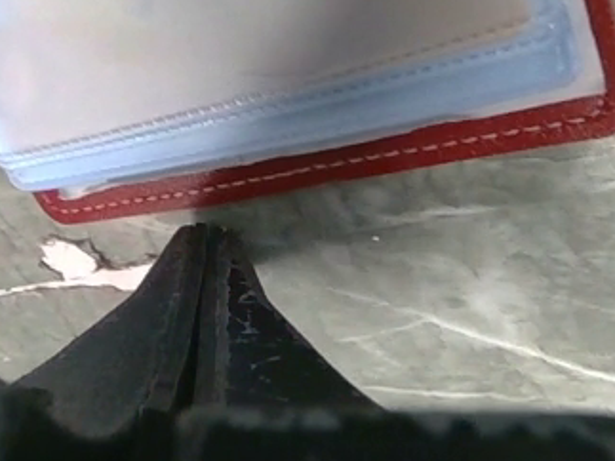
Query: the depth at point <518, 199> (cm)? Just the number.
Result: 12.9
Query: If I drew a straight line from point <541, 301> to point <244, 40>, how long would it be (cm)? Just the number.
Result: 6.8
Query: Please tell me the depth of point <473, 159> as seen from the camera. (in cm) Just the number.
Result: 12.6
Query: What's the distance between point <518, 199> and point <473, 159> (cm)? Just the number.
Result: 1.0
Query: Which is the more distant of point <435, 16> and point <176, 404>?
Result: point <435, 16>
